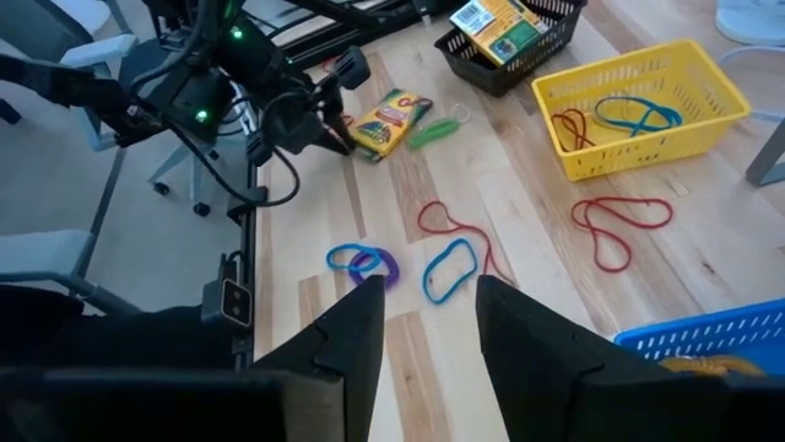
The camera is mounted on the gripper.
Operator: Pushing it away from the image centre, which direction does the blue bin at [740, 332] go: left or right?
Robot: Right
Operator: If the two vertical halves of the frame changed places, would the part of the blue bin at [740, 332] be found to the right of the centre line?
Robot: No
